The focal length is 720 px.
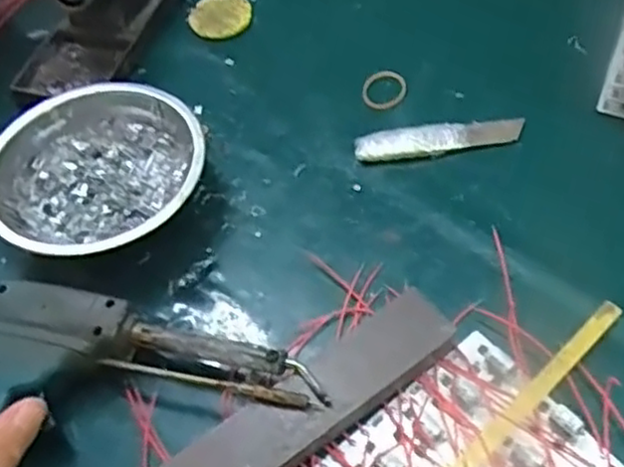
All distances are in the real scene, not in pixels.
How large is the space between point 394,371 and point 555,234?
0.129 m

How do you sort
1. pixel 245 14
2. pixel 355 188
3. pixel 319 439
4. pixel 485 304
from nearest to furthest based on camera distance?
1. pixel 319 439
2. pixel 485 304
3. pixel 355 188
4. pixel 245 14

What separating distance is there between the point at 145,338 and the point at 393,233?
0.150m

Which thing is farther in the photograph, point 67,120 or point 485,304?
point 67,120

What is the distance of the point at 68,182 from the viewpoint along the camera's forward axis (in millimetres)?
450

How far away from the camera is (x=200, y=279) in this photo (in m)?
0.413

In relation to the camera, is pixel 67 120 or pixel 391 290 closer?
pixel 391 290

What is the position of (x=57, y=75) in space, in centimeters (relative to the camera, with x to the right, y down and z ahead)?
(-18.2, -11.4, 51.8)

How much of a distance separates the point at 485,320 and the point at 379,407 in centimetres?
7.4

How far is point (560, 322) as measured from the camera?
37.6cm

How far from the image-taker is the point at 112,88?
455 millimetres

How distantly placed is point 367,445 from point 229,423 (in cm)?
6.7

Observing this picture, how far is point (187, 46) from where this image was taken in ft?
1.715

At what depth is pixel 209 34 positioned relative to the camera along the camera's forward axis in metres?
0.523

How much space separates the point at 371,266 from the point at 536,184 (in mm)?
113

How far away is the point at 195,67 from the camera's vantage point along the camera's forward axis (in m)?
0.515

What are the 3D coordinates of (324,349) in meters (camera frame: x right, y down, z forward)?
(0.007, 0.059, 0.371)

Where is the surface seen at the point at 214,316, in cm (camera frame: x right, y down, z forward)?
(-5.4, 4.6, 39.8)

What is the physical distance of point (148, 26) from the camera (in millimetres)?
516

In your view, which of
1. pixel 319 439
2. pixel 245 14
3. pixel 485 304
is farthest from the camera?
pixel 245 14

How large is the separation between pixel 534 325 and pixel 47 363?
0.249 metres

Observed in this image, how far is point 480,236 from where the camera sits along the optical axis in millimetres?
408

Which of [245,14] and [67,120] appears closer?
[67,120]
